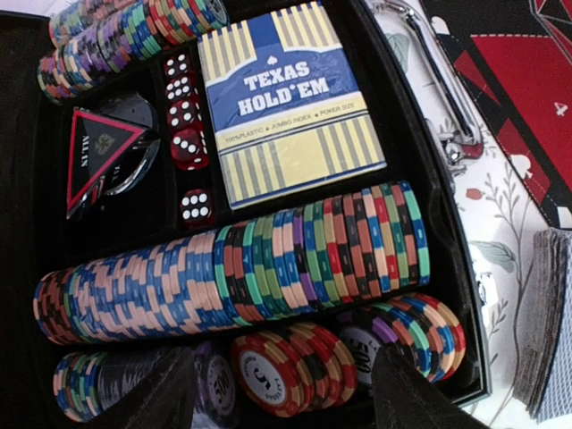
What tool-frame translation puts the tip on the black case at pixel column 40, row 243? Answer in a sentence.

The fingertips need to go 12.7 cm to the left, 1.9 cm up and 4.1 cm forward.

